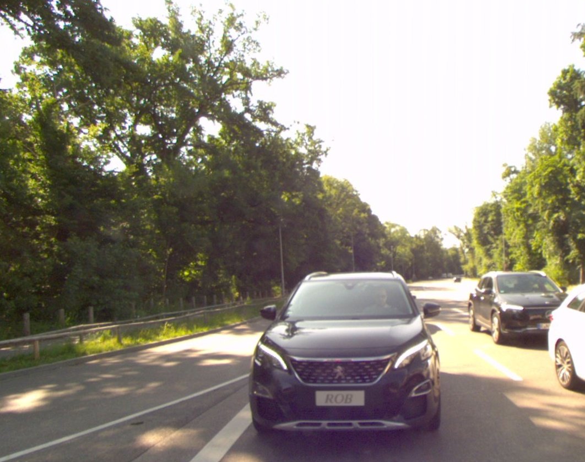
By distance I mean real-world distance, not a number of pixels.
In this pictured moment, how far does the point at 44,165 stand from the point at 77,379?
1919 cm

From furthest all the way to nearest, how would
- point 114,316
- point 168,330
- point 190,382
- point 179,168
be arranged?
1. point 179,168
2. point 114,316
3. point 168,330
4. point 190,382

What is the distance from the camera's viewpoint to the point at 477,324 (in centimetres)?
1209

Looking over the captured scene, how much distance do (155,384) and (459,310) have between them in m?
16.6

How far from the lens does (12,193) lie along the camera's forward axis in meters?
21.3

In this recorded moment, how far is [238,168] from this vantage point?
3312cm

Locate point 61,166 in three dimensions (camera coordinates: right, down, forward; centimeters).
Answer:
(-982, -267, 2415)

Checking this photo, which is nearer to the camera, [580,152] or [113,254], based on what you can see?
[113,254]

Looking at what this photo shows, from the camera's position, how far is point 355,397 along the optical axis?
411 centimetres

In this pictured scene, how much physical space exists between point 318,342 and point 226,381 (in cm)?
436

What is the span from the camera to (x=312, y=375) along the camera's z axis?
4074mm

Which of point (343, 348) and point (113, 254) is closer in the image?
point (343, 348)

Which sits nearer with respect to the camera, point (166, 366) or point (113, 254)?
point (166, 366)

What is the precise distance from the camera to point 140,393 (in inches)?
326

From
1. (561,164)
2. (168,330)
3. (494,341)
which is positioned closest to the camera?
(494,341)

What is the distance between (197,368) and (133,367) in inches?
72.3

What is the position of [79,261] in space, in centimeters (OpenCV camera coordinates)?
(-830, 137, 2158)

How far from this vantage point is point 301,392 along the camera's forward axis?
403 cm

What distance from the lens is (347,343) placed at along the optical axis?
15.4 feet

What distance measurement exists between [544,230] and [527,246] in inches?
665

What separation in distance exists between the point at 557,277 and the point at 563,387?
48.0m

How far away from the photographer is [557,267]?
48.5 meters

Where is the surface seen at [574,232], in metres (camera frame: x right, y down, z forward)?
(27.26, 0.04, 44.97)
